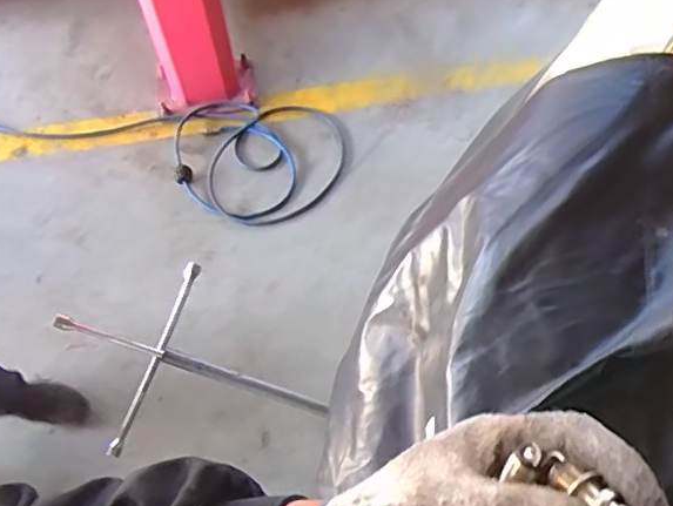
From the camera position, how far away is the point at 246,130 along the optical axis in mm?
2308

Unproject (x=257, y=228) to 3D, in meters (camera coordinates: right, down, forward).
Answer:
(-0.247, -0.075, 2.142)

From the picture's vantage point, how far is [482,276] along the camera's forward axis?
2.444 feet

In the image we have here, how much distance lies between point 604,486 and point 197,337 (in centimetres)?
174.7

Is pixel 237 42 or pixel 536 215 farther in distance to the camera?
pixel 237 42

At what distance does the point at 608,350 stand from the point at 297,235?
152.7 centimetres

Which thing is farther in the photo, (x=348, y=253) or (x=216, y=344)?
(x=348, y=253)

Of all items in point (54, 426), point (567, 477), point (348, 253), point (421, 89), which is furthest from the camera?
point (421, 89)

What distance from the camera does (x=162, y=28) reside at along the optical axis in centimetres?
218.0

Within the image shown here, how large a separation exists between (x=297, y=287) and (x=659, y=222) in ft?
4.504

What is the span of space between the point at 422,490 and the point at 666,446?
446 millimetres

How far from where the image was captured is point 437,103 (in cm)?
237.7

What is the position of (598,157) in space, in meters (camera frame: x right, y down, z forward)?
(0.296, -0.107, 0.748)

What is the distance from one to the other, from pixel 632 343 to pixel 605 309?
7.7cm

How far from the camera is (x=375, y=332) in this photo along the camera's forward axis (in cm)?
100.3

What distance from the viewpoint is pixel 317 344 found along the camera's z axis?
206.5 centimetres

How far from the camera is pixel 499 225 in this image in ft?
2.535

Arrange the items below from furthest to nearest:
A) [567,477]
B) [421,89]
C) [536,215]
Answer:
[421,89] → [536,215] → [567,477]

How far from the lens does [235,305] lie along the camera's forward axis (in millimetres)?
1975

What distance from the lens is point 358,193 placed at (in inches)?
85.12

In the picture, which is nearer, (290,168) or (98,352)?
(98,352)

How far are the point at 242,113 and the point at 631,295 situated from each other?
186.2cm

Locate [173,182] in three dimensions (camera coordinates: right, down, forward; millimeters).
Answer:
(-528, -225, 2229)
